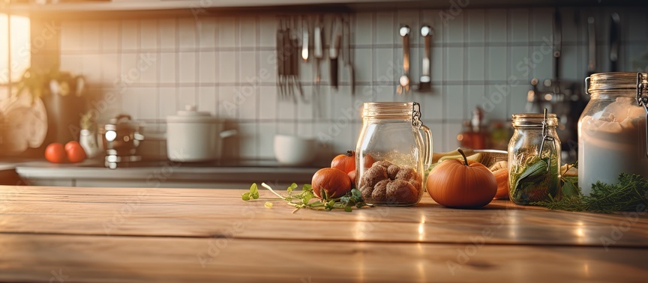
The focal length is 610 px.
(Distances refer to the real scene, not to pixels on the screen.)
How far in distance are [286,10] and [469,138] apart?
0.99m

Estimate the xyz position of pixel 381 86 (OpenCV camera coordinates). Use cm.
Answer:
(26, -25, 281)

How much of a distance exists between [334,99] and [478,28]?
72 cm

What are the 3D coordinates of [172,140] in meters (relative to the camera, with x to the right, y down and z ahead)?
(-0.66, 0.00, 2.63)

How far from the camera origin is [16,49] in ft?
9.62

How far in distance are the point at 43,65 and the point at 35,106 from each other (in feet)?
1.05

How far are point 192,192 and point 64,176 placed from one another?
1381mm

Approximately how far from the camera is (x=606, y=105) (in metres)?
0.95

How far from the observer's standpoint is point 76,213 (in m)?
0.90

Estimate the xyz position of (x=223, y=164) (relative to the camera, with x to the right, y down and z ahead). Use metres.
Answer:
(-0.42, 0.10, 2.54)

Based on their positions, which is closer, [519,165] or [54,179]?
[519,165]

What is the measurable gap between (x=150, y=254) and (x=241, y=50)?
2314 millimetres

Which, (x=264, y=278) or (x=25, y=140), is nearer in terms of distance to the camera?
(x=264, y=278)

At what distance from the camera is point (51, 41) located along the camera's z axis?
9.75 ft

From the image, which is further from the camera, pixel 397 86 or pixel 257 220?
pixel 397 86

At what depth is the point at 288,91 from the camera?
2856 millimetres

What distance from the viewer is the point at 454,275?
22.3 inches

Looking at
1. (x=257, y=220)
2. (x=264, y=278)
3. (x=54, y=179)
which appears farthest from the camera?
(x=54, y=179)

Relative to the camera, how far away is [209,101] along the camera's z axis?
114 inches

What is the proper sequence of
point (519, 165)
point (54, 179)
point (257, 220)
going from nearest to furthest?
point (257, 220)
point (519, 165)
point (54, 179)

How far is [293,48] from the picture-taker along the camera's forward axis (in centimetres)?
284

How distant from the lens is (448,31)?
2767 millimetres

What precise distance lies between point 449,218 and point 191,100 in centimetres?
222
